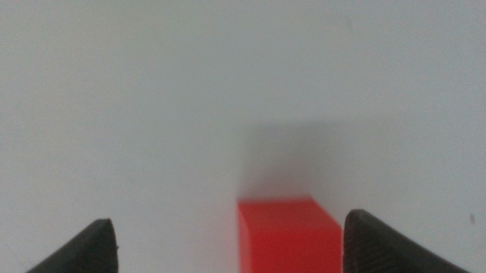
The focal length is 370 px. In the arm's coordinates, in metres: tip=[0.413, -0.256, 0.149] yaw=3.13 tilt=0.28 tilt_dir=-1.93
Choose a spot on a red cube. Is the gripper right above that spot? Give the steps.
Red cube: at (289, 230)
Going straight down, the gripper lands at: (213, 174)
Offset right in the picture ≈ 0.032 m
Offset up in the picture ≈ -0.020 m
Picture right, in the arm's axes = (cos(yaw), sin(yaw)) = (cos(3.13), sin(3.13)) = (-1.000, 0.012)
Picture up, in the arm's axes = (-sin(yaw), cos(yaw)) = (-0.012, -1.000)
Move = offset right × picture right + offset up × picture up = 0.032 × (-1.000, 0.012) + (-0.020) × (-0.012, -1.000) = (-0.032, 0.020) m
Goal = tip + move = (0.413, -0.256) + (-0.032, 0.020) = (0.381, -0.236) m
Length of the move = √((-0.032)² + 0.020²) = 0.038 m
Lined up (within 0.02 m)? 0.038 ≥ 0.02, so no
